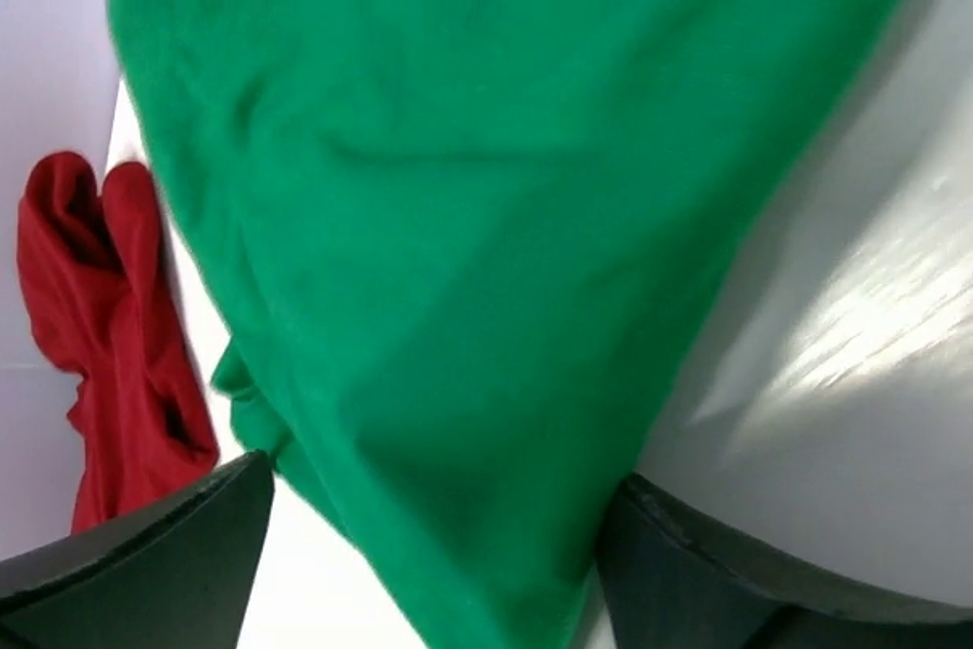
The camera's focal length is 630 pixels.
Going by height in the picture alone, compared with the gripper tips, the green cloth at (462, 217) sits higher.
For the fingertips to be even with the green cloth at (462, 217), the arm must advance 35 mm.
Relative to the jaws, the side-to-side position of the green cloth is 7 mm right.
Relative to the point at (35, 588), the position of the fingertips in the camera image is higher.
